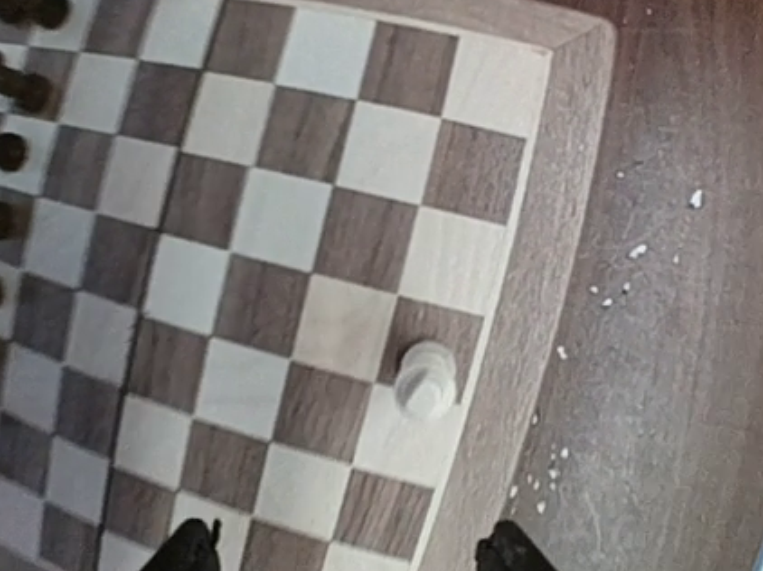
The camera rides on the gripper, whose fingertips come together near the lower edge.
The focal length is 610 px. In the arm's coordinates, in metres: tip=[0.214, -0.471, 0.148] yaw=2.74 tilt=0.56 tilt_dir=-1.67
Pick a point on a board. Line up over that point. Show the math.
Board: at (272, 196)
Spot straight below the gripper: (405, 427)
Error right in the image ≈ -0.045 m
Error up in the image ≈ 0.079 m
Image right, in the arm's axes = (cos(yaw), sin(yaw)) = (cos(2.74), sin(2.74)) = (-0.920, 0.391)
Image up, in the arm's axes = (-sin(yaw), cos(yaw)) = (-0.391, -0.920)
Move = error right × image right + error up × image up = -0.045 × (-0.920, 0.391) + 0.079 × (-0.391, -0.920) = (0.011, -0.090) m
Target = tip + move = (0.214, -0.471) + (0.011, -0.090) = (0.225, -0.561) m
Length of the move = √(0.011² + (-0.090)²) = 0.091 m
Lined up before moving (within 0.02 m)? 0.091 ≥ 0.02, so no
